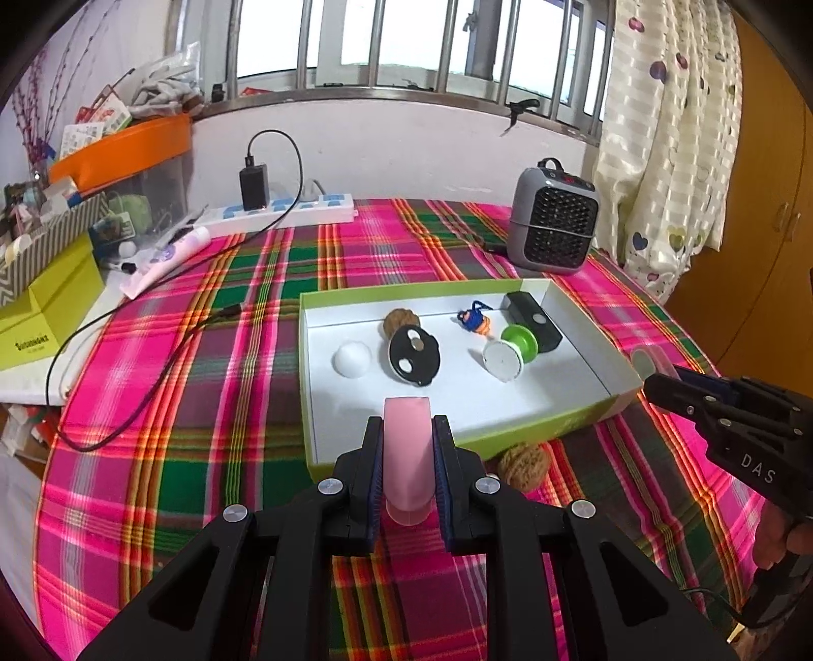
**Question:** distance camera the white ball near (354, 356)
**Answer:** 20.8 cm

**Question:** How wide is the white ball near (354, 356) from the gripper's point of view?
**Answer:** 2.7 cm

